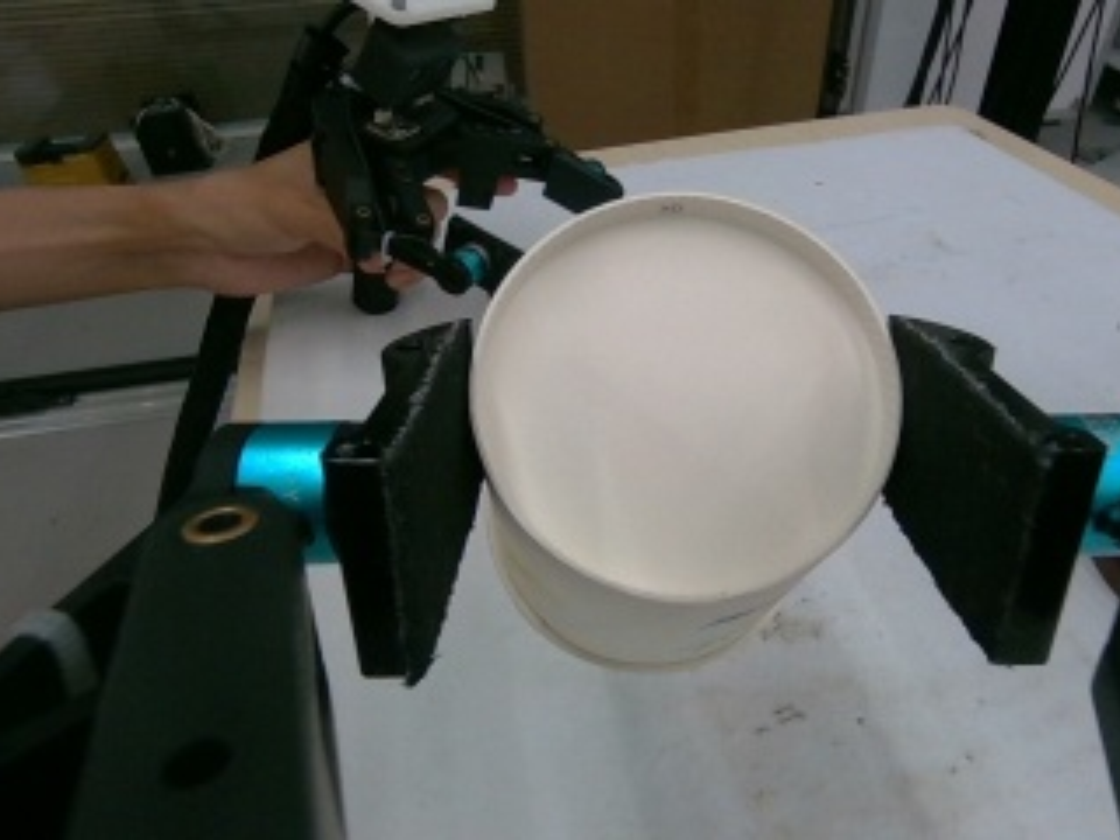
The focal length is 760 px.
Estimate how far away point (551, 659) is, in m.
0.243
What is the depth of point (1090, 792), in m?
0.205
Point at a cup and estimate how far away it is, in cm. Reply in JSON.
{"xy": [687, 393], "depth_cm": 10.1}
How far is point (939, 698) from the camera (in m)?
0.228
